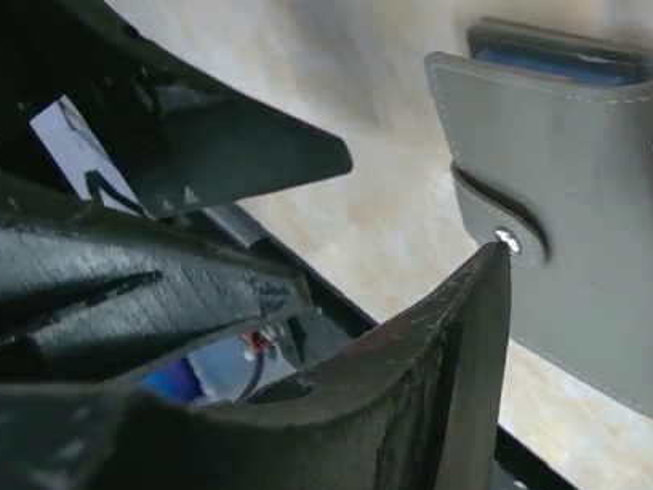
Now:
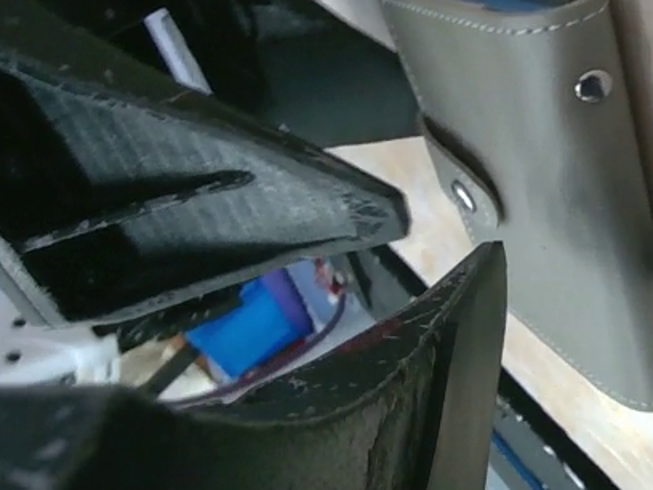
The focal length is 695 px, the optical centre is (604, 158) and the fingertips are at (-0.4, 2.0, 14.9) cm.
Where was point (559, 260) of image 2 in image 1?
[603, 292]
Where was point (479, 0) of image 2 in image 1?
[538, 69]
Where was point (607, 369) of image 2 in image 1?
[632, 384]
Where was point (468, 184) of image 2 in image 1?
[516, 230]
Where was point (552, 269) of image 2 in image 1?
[593, 301]
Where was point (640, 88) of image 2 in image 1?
out of view
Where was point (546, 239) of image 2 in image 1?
[595, 275]
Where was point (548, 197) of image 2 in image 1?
[603, 239]
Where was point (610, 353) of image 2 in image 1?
[638, 369]
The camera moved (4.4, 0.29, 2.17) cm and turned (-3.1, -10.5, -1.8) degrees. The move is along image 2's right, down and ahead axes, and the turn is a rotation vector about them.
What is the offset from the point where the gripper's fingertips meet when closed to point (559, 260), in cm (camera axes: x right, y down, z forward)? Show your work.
In image 1: (603, 292)
Lens distortion: small
Corrected for the turn = (603, 292) rotated by (3.1, 10.5, 1.8) degrees = (728, 257)
Shift in x = 728 − 559 = 169 px
Pixels from centre = 728 − 604 = 124 px
Depth = (focal length × move right − pixels from centre × move ahead) / shift = (695 × 4.4 − 124 × 2.17) / 169 = (3058 − 269.08) / 169 = 2788.92 / 169 = 16.5 cm
Right of the camera = (x − centre x) × depth / focal length = (559 − 604) × 16.5 / 695 = -1.1 cm
Down from the camera = (y − centre y) × depth / focal length = (260 − 158) × 16.5 / 695 = 2.4 cm
Offset = (right, down, depth) − fingertips = (-1.1, 2.4, 16.5) − (-0.4, 2.0, 14.9) = (-0.7, 0.4, 1.6) cm
Is that point where the fingertips would close? maybe
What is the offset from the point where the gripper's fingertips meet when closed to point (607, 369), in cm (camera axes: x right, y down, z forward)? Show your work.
In image 1: (632, 384)
Lens distortion: small
Corrected for the turn = (632, 384) rotated by (3.1, 10.5, 1.8) degrees = (754, 351)
Shift in x = 754 − 607 = 147 px
Pixels from centre = 754 − 604 = 150 px
Depth = (focal length × move right − pixels from centre × move ahead) / shift = (695 × 4.4 − 150 × 2.17) / 147 = (3058 − 325.5) / 147 = 2732.5 / 147 = 18.6 cm
Right of the camera = (x − centre x) × depth / focal length = (607 − 604) × 18.6 / 695 = 0.1 cm
Down from the camera = (y − centre y) × depth / focal length = (369 − 158) × 18.6 / 695 = 5.6 cm
Offset = (right, down, depth) − fingertips = (0.1, 5.6, 18.6) − (-0.4, 2.0, 14.9) = (0.5, 3.6, 3.7) cm
Is that point where the fingertips would close? no
